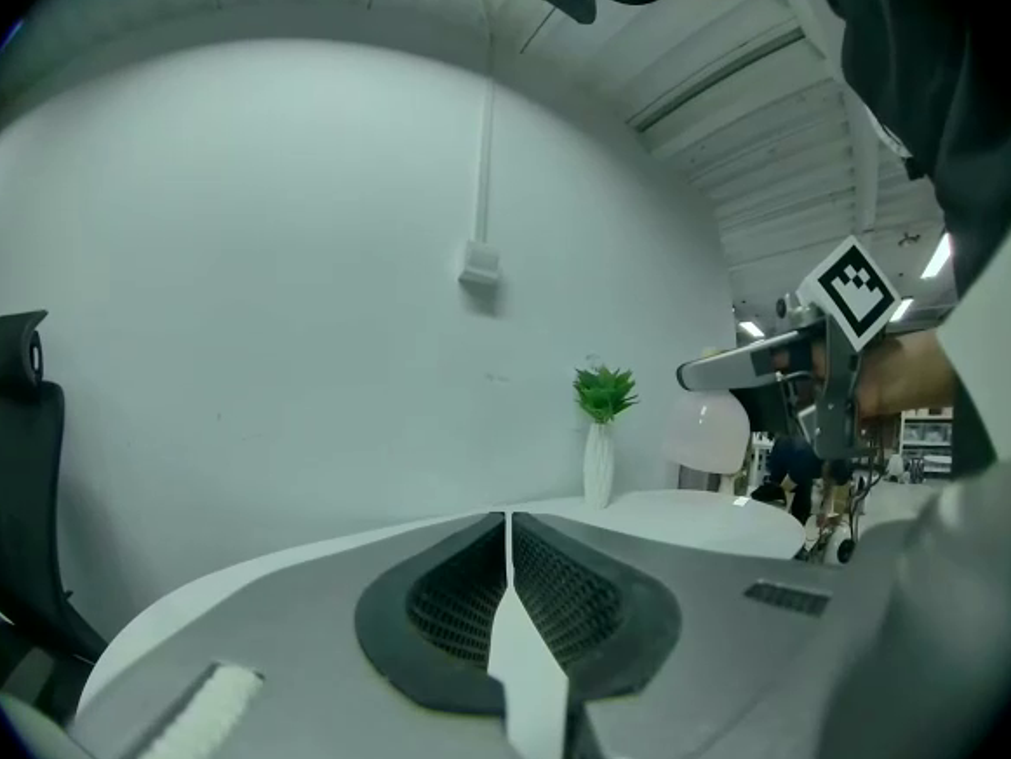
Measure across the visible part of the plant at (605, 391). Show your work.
Actual size ≈ 12.8 cm
Edges: (600, 368), (612, 421)
Size in pixels = √((612 − 600)² + (421 − 368)²) = 54 px
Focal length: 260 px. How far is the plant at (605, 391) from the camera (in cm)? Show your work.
Distance from the camera = focal length × actual size / size in pixels = 260 × 12.8 / 54 = 61.6 cm
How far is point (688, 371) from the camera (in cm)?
19.4
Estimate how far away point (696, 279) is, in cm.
116.3
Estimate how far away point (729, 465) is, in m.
0.178
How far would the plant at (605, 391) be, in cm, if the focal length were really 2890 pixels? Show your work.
Distance from the camera = focal length × actual size / size in pixels = 2890 × 12.8 / 54 = 685.0 cm
